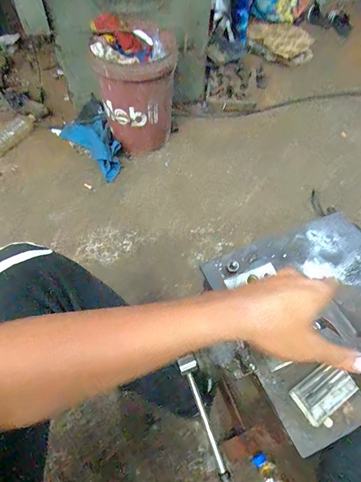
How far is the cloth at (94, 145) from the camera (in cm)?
124.9
